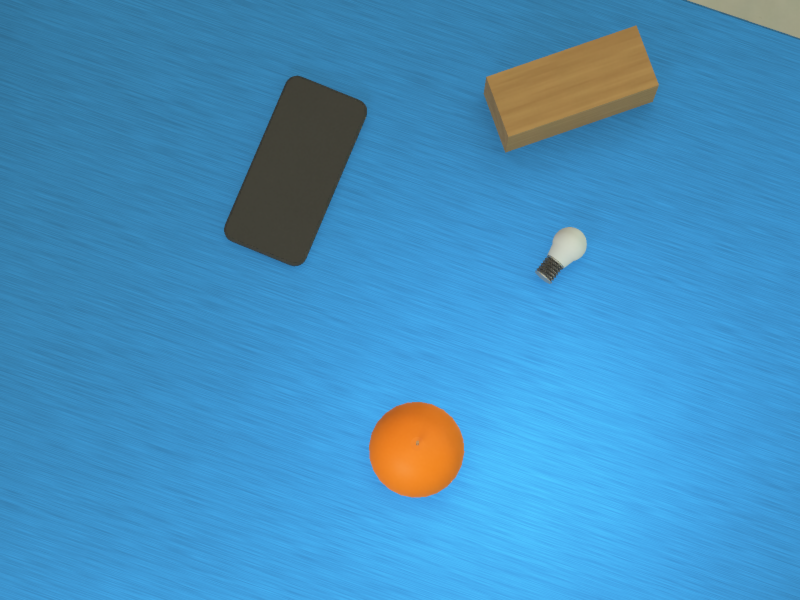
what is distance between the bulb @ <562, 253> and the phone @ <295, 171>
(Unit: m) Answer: Around 0.22 meters.
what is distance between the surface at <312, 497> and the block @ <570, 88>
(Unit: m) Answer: Around 0.38 meters.
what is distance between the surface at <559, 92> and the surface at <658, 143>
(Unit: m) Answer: Around 0.10 meters.
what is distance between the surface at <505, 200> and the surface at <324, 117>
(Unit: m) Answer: Around 0.16 meters.
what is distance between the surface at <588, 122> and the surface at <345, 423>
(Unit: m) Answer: Around 0.31 meters.
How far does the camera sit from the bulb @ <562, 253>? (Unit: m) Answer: It's 2.71 meters away.
